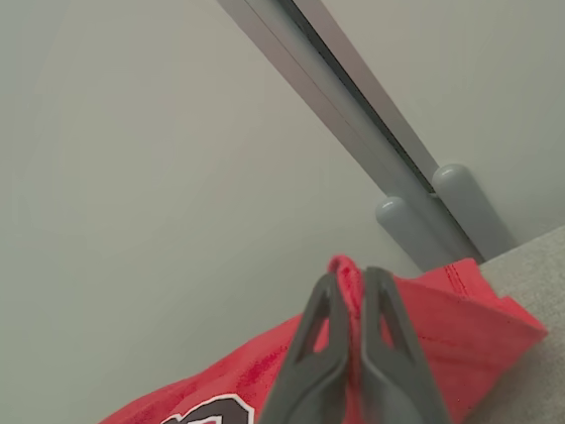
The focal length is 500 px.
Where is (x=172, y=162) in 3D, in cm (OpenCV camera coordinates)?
(-10.9, -4.9, 51.9)

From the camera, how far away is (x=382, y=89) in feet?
1.46

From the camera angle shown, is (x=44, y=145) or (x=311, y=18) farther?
(x=44, y=145)

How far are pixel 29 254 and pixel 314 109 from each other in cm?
38.6

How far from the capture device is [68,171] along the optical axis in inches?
21.31

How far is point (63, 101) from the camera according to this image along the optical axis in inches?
19.54

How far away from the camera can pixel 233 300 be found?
628mm

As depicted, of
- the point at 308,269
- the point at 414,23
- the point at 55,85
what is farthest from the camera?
the point at 308,269

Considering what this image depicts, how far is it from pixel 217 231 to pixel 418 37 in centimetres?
29.2

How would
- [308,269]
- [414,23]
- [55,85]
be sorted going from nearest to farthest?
1. [414,23]
2. [55,85]
3. [308,269]

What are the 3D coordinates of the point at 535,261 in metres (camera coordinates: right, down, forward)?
(0.106, 0.021, 0.197)

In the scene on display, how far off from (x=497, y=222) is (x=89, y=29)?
1.372 feet

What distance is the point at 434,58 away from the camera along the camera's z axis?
42.1cm

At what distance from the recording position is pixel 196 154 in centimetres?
51.1

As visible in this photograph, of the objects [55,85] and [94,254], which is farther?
[94,254]

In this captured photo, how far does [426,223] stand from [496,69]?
167 millimetres

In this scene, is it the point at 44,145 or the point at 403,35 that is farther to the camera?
the point at 44,145

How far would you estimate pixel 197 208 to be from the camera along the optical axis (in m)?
0.55

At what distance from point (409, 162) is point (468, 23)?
14.5 centimetres

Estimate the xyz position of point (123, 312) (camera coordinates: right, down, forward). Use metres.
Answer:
(-0.203, 0.131, 0.665)

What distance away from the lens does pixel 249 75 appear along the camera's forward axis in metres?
0.46

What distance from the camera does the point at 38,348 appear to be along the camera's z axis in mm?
726

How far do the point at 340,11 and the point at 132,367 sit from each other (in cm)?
57.0
